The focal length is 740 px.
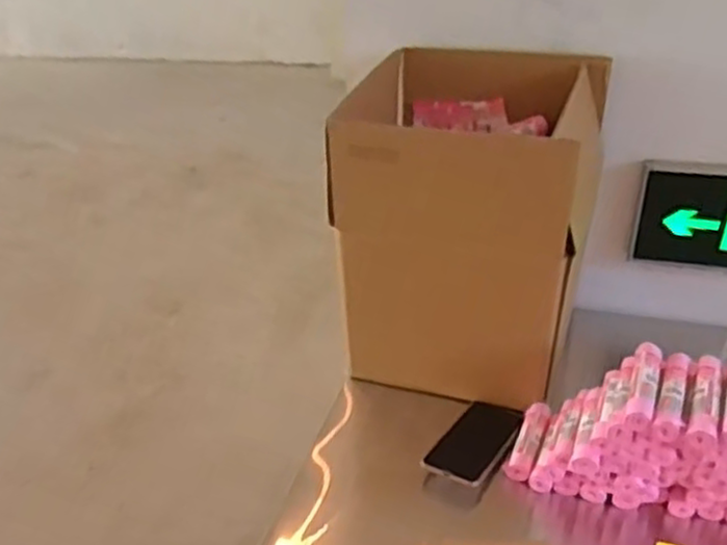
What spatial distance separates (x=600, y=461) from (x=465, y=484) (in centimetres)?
16.8

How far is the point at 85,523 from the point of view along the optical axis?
154.5cm

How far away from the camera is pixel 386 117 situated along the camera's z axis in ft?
3.795

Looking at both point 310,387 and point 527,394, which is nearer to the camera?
point 527,394

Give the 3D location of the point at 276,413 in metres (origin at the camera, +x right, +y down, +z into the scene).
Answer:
(-0.237, 0.384, 1.959)

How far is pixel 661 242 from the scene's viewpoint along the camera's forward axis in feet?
3.746

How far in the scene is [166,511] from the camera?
154.1cm

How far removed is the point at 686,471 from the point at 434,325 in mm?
362

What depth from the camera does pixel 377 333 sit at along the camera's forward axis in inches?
41.09

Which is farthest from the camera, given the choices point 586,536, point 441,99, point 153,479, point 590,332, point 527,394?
point 153,479

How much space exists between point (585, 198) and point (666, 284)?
213 mm

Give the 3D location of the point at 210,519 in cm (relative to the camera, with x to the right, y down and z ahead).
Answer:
(-32.8, 53.0, 151.4)

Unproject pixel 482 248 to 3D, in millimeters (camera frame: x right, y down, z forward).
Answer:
(143, -25, 919)

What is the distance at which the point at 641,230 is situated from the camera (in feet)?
3.731

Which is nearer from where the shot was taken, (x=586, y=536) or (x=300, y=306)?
(x=586, y=536)

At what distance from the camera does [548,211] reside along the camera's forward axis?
0.860 m

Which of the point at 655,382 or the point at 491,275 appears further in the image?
the point at 491,275

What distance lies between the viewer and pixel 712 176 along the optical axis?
3.573 ft

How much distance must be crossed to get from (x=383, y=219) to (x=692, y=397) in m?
0.412

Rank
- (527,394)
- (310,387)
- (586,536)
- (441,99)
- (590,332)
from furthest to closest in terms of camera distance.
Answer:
(310,387) > (590,332) > (441,99) > (527,394) > (586,536)

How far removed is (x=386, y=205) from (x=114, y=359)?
140.4cm

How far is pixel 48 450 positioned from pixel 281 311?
0.748m

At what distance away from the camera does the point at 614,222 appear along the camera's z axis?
1148 millimetres
